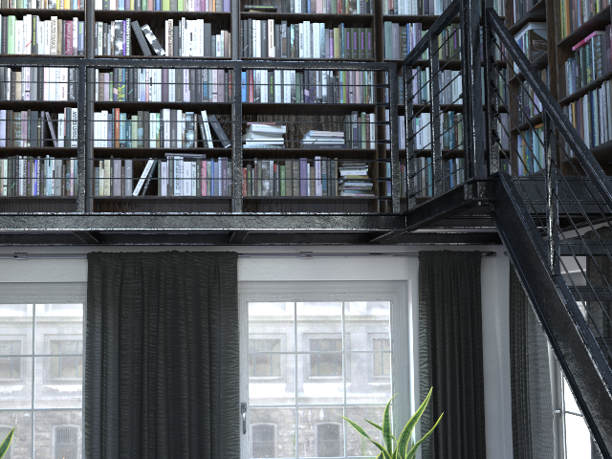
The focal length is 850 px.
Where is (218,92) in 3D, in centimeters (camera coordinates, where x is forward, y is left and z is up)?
(524, 54, 85)

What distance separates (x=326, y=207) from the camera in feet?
18.1

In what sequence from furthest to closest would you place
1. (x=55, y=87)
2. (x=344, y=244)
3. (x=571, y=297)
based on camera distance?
(x=344, y=244) > (x=55, y=87) > (x=571, y=297)

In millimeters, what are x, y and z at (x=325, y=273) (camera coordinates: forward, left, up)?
(5475, -124, -281)

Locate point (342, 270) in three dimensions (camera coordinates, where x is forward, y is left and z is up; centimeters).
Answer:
(549, -24, -26)

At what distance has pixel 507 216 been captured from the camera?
338 centimetres

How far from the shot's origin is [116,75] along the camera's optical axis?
16.9ft

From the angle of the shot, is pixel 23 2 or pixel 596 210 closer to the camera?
pixel 596 210

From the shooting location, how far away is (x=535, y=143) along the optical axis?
4.63 metres

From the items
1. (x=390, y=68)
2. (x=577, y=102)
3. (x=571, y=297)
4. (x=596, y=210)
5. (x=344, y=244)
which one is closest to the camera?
(x=571, y=297)

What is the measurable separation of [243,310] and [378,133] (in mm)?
1435

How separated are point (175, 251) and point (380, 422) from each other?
1747mm

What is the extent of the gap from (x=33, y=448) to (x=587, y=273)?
3.46 metres

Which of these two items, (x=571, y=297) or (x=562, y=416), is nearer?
(x=571, y=297)

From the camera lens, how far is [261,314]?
5535mm

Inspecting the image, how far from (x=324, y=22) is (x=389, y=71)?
981 mm

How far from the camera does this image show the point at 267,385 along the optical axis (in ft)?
18.0

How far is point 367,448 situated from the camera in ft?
18.2

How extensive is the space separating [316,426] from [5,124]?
8.97ft

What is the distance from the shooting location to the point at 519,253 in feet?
10.7

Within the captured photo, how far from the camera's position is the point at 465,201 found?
356cm

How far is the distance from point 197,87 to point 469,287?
2.13 meters

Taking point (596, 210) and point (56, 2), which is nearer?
point (596, 210)
